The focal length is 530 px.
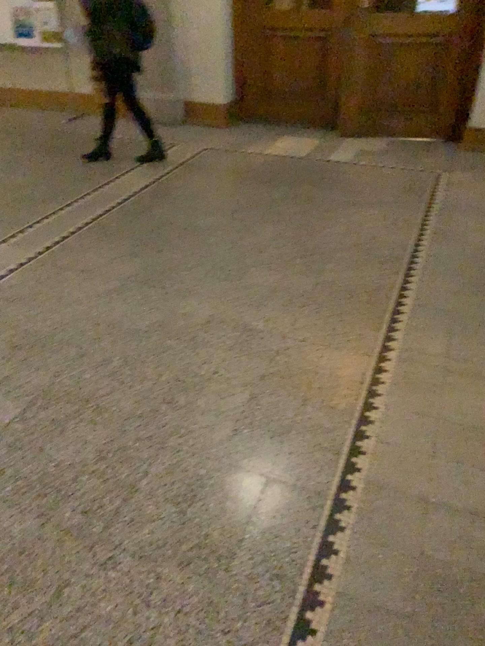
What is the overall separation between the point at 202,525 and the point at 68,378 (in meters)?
0.94

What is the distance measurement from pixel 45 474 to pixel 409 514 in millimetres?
1203

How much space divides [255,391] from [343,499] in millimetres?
601

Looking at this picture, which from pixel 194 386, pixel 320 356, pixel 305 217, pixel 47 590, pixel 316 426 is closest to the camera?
pixel 47 590

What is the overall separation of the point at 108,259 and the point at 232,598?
7.15 feet

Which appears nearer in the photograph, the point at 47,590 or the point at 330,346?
the point at 47,590

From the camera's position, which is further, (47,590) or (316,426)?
(316,426)

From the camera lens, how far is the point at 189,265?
10.2 ft

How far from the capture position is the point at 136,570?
1.52 m

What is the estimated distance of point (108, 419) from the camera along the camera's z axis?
6.72 feet

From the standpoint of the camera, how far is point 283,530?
5.36 ft

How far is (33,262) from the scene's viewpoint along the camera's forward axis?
3.16 m

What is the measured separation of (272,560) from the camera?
61.0 inches

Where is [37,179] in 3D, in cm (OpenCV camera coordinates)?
(-167, -113, 440)

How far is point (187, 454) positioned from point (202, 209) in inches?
91.8

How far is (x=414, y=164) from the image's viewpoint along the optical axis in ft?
15.5

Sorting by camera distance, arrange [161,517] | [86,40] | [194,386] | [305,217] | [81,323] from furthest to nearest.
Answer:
[86,40] > [305,217] > [81,323] > [194,386] > [161,517]

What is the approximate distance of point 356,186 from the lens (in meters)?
4.21

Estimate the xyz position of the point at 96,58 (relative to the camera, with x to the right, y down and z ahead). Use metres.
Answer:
(-1.13, -2.00, 4.14)

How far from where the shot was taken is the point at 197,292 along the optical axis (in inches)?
112

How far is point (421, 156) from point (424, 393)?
3.44 m

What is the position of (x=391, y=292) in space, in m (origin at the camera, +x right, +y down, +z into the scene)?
(0.80, -0.12, 2.84)

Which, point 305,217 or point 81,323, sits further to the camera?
point 305,217
